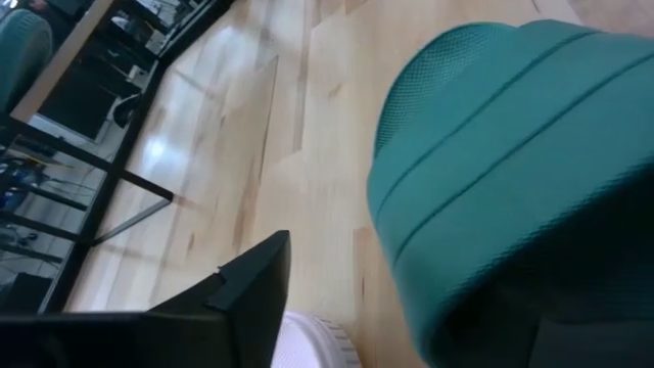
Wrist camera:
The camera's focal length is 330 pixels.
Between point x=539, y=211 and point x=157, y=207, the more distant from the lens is point x=157, y=207.
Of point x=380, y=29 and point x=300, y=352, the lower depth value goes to point x=300, y=352.
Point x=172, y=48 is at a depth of 66.8 cm.
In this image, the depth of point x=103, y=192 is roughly 51.2 cm.
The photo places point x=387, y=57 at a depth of 23.8 cm.
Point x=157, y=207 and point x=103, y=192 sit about 20.9 cm from each other.
